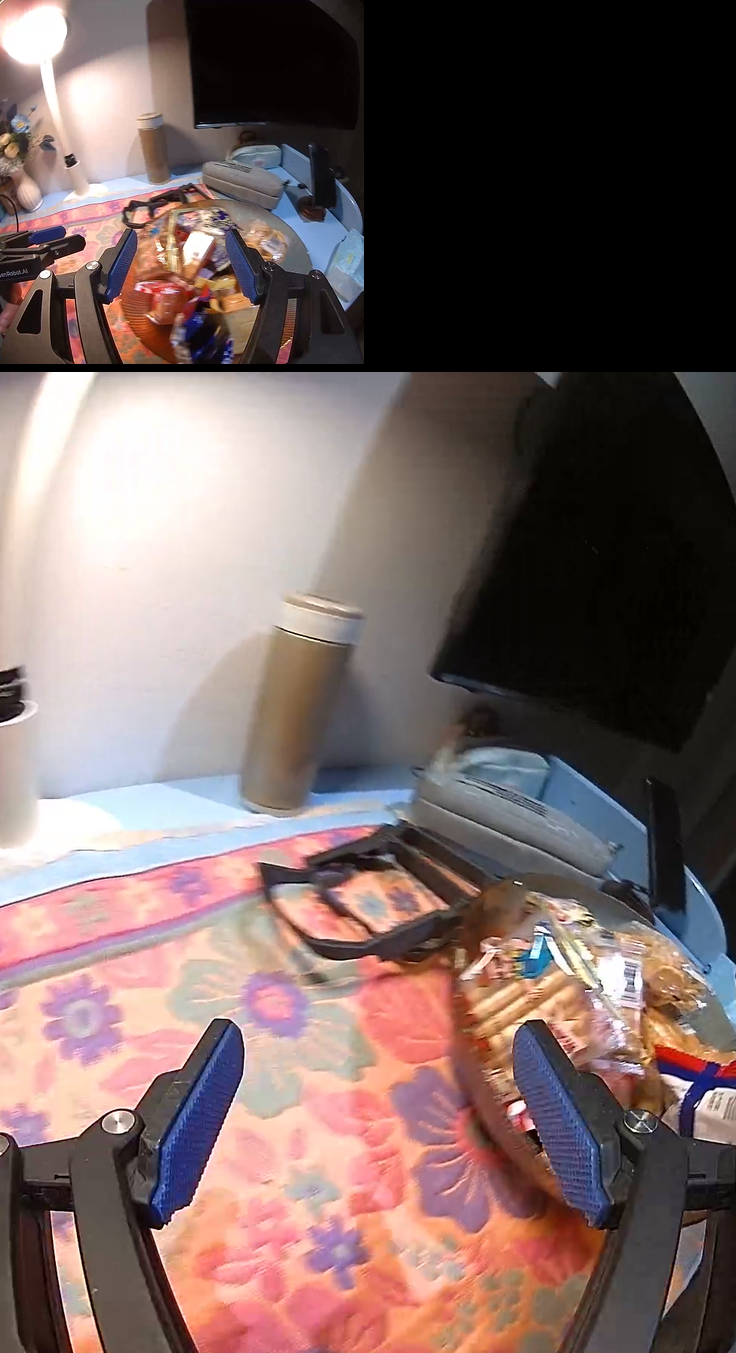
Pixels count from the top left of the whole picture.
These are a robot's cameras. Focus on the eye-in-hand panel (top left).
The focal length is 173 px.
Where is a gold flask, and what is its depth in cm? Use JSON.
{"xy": [154, 148], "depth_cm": 44.0}
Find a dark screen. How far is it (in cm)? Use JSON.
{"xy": [273, 62], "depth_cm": 31.8}
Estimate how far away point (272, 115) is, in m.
0.414
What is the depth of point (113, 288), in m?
0.069
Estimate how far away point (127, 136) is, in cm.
48.5
